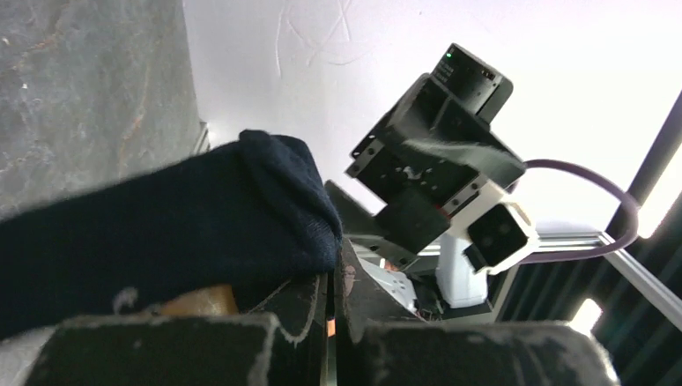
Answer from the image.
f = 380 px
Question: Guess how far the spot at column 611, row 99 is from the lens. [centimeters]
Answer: It's roughly 75.9 cm from the lens.

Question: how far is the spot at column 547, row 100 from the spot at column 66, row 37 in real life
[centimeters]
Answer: 76.8 cm

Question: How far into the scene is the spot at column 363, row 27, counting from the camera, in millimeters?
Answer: Roughly 630 mm from the viewpoint.

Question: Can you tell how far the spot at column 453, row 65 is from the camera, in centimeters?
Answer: The camera is 33.8 cm from the spot at column 453, row 65.

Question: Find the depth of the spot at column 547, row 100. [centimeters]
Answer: 74.2 cm.

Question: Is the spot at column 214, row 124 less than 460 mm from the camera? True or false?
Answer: false

